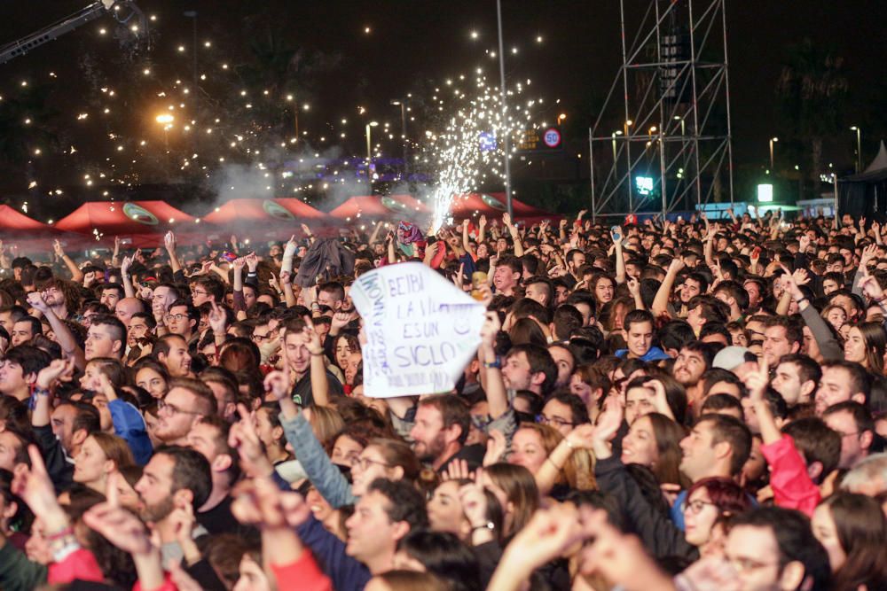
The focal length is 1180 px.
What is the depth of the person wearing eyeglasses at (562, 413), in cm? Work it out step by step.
Opposite edges: (549, 397), (588, 422)
Real size ≈ 26.0 cm
Size in pixels = sqrt((588 - 549)^2 + (422 - 397)^2) = 46 px
Depth = focal length * real size / size in pixels = 1180 * 26.0 / 46 = 667.0 cm
